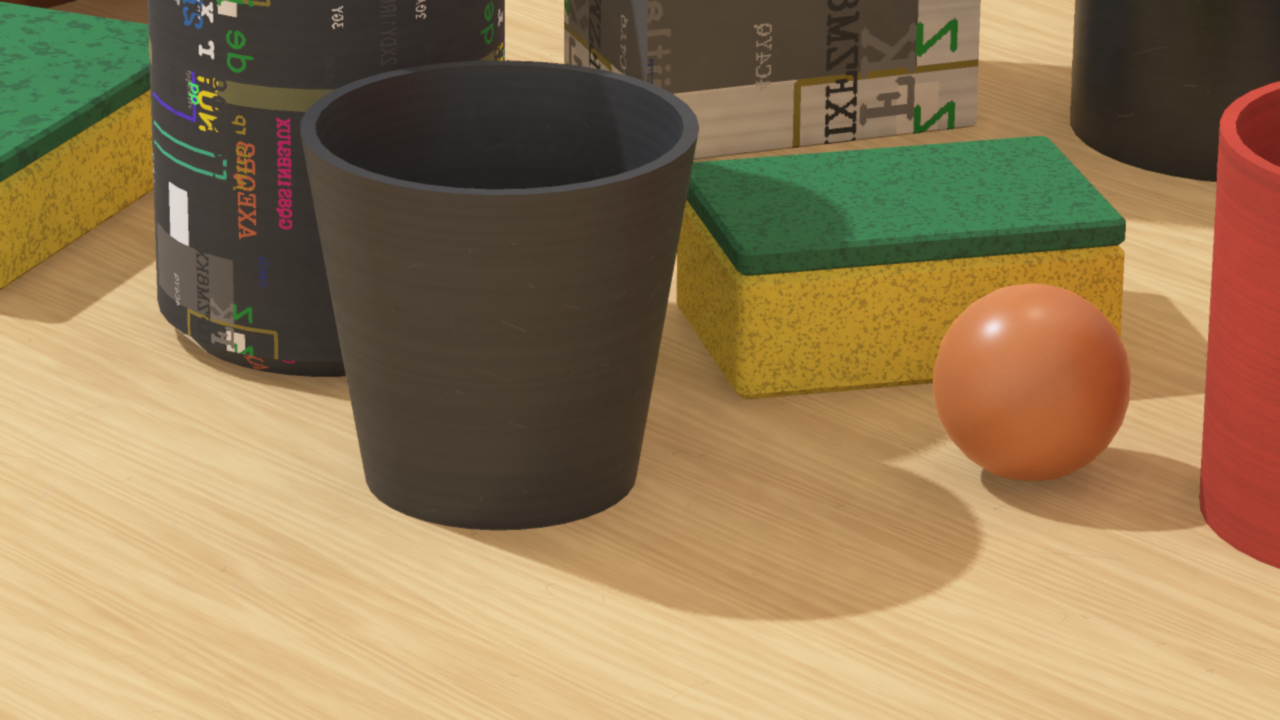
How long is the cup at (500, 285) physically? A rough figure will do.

My estimate is 4 inches.

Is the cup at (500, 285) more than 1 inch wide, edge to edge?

Yes.

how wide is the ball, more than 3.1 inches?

No.

